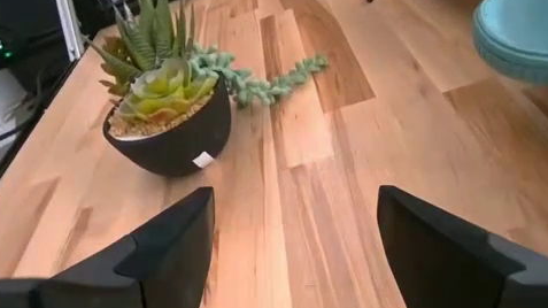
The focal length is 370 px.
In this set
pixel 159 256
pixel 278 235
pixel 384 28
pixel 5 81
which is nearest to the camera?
pixel 159 256

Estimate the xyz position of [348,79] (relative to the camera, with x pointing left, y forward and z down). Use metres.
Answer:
(-0.067, 0.331, -0.066)

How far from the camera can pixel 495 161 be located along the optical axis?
228mm

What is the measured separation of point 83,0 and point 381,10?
1.843 feet

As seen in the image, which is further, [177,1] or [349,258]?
[177,1]

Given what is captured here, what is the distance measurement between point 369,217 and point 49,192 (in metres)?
0.306

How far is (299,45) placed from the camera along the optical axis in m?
0.403

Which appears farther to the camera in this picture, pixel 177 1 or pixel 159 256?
pixel 177 1

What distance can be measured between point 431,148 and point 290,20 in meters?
0.273

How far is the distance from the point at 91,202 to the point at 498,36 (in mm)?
328

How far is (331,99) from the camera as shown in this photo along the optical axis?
0.320 meters

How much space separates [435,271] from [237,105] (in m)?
0.297

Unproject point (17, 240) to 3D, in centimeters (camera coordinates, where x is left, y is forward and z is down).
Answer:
(22.5, 32.2, 7.6)

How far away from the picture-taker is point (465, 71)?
290 mm

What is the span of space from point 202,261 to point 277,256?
14.6cm

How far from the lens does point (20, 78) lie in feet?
9.545

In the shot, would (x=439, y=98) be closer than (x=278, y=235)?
No

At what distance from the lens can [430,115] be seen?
10.66 inches

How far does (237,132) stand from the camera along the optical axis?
1.085 ft

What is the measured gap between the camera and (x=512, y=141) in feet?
0.767

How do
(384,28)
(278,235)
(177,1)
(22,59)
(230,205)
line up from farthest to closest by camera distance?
(22,59)
(177,1)
(384,28)
(230,205)
(278,235)

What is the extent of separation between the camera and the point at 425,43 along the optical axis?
33.2 centimetres

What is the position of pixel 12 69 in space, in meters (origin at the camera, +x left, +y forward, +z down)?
(0.551, 0.754, -0.178)
